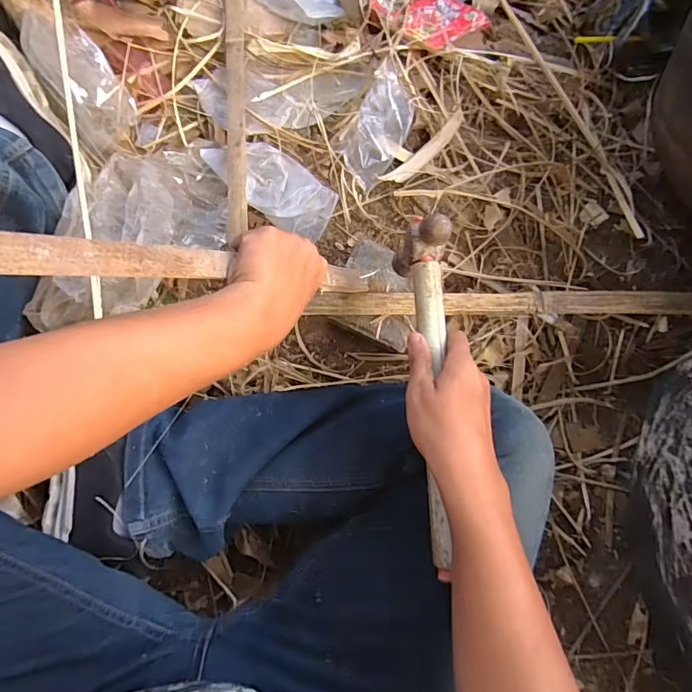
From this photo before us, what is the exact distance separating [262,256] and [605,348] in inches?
17.17

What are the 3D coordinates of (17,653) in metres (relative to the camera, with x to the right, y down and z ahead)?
(-0.261, 0.243, 0.392)

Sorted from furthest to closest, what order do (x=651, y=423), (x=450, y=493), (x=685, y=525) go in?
(x=651, y=423)
(x=685, y=525)
(x=450, y=493)

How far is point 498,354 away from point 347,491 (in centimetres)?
23.9

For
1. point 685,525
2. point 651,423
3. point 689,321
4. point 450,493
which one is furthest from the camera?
point 689,321

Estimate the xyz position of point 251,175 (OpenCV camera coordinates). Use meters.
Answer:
(-0.115, -0.211, 0.548)

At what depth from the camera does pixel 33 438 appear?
0.690ft

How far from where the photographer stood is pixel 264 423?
48.9cm

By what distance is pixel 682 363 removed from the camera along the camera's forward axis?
1.582 feet

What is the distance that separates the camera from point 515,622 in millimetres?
305

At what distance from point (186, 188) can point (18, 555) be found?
0.405m

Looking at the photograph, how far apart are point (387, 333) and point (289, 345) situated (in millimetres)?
131

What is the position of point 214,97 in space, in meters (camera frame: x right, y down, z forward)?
(-0.167, -0.318, 0.563)

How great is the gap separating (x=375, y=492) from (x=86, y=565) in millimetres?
288

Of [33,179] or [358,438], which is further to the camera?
[33,179]

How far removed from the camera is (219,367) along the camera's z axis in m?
0.297

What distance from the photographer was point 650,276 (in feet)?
1.800

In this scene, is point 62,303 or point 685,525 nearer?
point 685,525

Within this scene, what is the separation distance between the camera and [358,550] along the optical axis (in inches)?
16.43

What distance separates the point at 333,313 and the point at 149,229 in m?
0.229

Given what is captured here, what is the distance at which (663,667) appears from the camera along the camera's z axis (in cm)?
52.5

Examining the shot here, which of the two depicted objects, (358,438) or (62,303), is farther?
(62,303)

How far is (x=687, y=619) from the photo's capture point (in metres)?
0.400
